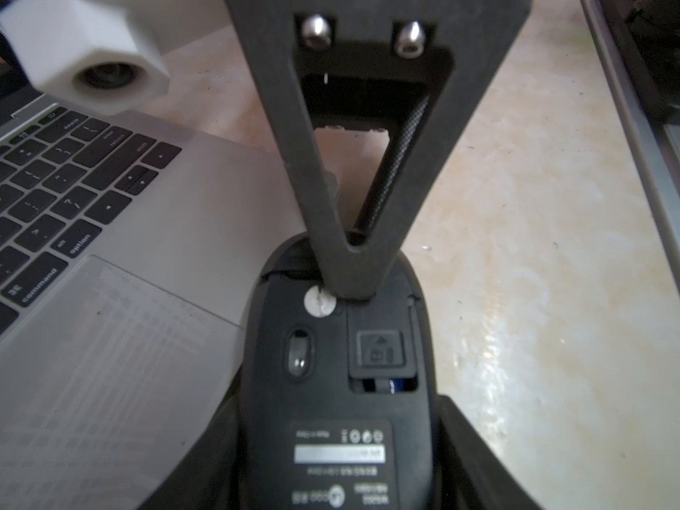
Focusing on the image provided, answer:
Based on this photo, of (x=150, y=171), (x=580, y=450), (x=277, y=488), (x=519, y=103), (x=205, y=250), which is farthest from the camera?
(x=519, y=103)

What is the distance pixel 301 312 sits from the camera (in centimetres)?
9.2

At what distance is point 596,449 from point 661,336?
0.05m

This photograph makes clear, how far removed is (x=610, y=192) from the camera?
0.499ft

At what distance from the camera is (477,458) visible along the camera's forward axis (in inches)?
2.73

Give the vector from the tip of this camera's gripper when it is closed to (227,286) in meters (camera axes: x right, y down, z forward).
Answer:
(-0.046, -0.037, 0.024)

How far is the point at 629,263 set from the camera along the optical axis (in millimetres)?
131

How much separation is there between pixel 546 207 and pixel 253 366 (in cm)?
15.5

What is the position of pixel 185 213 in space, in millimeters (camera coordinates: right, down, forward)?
(-76, -19, 139)

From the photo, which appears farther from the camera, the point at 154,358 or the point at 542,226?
the point at 542,226

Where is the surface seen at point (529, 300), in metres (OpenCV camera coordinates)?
(0.080, 0.018, 0.122)

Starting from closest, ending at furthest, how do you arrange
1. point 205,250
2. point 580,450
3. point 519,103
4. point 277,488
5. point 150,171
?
point 277,488 < point 580,450 < point 205,250 < point 150,171 < point 519,103

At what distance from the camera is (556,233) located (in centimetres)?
13.9

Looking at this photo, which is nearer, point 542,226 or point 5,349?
point 5,349

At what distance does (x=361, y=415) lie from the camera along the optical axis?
0.259 ft

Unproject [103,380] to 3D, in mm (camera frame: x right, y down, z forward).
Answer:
(-86, 43, 103)

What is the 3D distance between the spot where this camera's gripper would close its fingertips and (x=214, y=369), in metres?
0.05

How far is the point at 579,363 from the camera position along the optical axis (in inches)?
4.33

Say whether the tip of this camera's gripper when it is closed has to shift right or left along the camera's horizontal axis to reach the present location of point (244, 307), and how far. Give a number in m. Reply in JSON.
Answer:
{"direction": "left", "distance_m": 0.037}

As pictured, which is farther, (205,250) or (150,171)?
(150,171)

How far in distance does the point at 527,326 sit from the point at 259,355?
0.10 metres

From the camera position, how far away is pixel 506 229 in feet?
0.46

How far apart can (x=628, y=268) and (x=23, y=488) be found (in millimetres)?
239

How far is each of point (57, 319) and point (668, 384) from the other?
23.4 cm

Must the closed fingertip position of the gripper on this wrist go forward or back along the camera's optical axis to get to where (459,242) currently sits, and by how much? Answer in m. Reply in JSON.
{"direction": "forward", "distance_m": 0.041}

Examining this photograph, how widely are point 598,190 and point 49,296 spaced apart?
0.27 metres

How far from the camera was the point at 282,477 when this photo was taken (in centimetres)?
7.2
